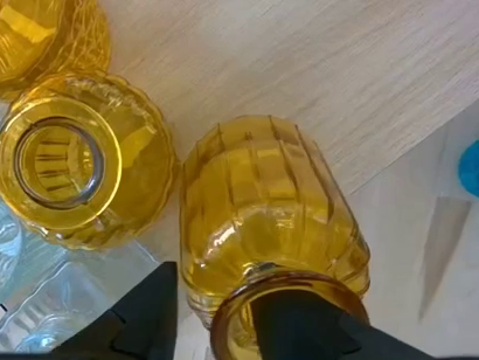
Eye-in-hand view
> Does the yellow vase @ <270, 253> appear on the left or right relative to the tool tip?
right
